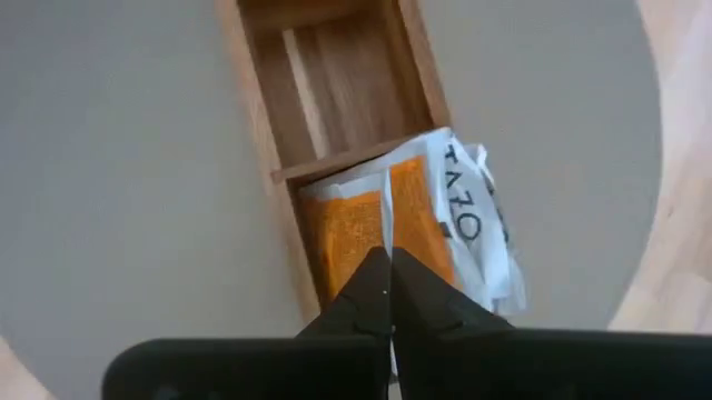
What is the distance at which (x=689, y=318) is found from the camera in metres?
0.20

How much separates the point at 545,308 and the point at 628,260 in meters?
0.06

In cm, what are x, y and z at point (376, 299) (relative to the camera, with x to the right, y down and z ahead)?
(0.5, 1.9, 7.2)

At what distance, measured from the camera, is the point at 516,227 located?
195mm

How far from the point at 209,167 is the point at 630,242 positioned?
0.23 m

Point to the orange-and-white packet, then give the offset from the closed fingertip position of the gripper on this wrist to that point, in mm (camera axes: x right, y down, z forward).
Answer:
[414, 227], offset (11, -10, 21)

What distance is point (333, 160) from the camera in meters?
0.14

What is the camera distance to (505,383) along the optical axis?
0.130 feet

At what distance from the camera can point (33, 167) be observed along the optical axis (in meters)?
0.18

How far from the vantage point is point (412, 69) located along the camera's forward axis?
0.15m

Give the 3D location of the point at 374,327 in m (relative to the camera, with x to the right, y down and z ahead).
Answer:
(0.004, 0.021, 0.061)

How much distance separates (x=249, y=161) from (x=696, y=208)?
25.1 centimetres

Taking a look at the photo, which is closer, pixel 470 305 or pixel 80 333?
pixel 470 305

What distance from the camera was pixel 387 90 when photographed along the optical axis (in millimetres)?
183

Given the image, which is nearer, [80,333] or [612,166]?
[80,333]

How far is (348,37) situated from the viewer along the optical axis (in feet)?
0.60

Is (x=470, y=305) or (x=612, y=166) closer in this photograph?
(x=470, y=305)

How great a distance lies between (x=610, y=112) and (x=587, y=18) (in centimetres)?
5.5
